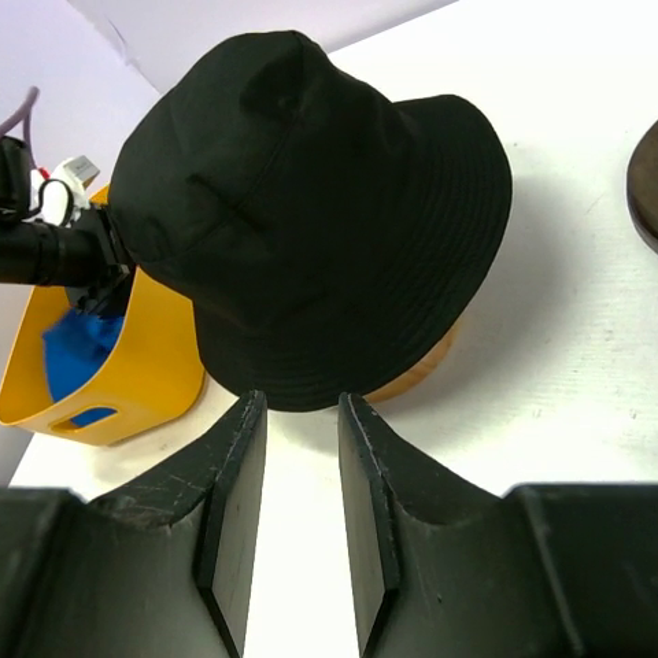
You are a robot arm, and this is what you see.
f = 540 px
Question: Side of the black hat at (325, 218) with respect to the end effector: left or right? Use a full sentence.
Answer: Relative to the end effector, the black hat at (325, 218) falls on the right.

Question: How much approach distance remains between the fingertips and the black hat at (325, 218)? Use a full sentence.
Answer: The remaining forward travel before the fingers are even with the black hat at (325, 218) is 137 mm.

